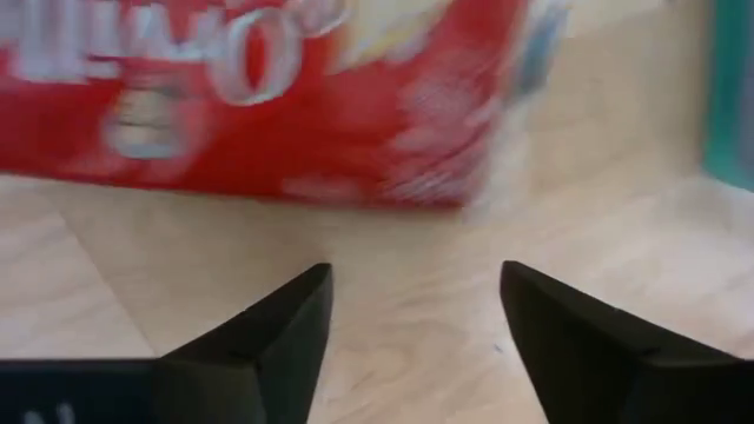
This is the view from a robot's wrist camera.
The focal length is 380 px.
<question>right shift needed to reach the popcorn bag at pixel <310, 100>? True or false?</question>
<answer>False</answer>
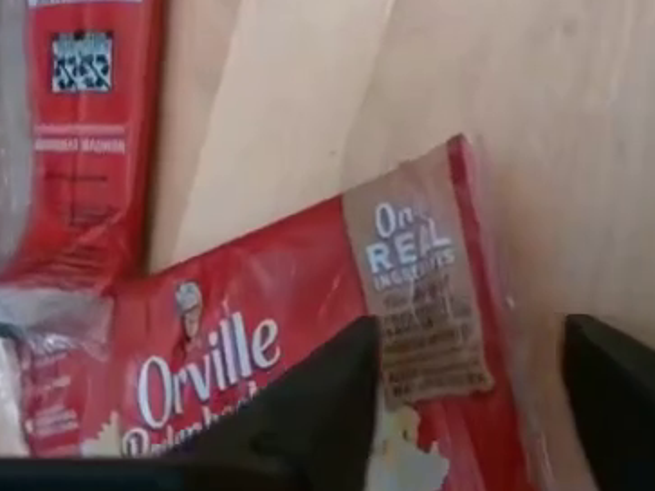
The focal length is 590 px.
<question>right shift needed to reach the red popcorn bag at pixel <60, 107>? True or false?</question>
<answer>False</answer>
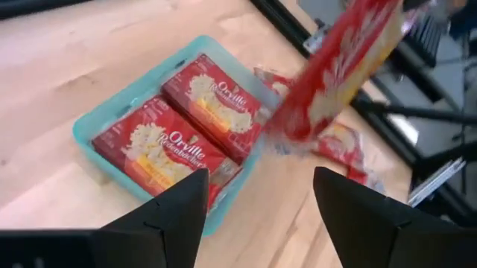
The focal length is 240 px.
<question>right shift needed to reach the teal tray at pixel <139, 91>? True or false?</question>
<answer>False</answer>
